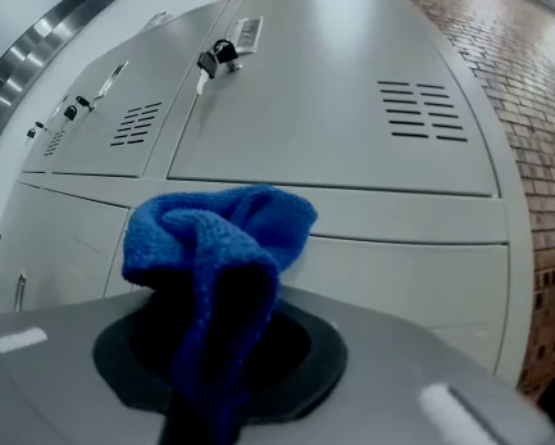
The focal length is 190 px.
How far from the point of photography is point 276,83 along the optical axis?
0.151 metres

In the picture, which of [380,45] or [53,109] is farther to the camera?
[53,109]

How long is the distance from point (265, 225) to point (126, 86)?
1.096 feet

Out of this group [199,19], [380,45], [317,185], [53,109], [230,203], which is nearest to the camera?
[230,203]

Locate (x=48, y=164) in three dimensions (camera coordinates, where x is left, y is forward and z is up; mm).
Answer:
(429, 194, 87)

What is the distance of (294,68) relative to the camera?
0.153 meters

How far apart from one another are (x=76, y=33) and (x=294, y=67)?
0.901 m

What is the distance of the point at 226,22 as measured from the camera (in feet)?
0.664

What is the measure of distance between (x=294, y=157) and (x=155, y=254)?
10.7 cm

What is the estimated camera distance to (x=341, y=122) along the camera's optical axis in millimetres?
134

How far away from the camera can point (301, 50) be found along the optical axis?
0.159 meters

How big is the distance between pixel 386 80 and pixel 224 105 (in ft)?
0.488

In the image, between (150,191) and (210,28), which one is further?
(210,28)

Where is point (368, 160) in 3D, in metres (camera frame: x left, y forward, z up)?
(-0.062, 0.125, 0.038)

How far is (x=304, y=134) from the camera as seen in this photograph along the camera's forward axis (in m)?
0.135

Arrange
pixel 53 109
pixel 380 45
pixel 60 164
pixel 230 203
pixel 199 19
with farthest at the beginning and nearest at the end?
pixel 53 109, pixel 199 19, pixel 60 164, pixel 380 45, pixel 230 203

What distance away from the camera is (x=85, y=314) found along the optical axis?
0.149ft

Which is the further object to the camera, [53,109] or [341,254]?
[53,109]

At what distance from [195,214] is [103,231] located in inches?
5.63

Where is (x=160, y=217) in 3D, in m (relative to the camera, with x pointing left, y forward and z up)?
(0.051, 0.076, 0.001)

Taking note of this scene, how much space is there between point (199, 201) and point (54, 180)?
32.5 cm

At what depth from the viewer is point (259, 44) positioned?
0.172 meters

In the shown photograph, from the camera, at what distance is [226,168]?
0.137 metres
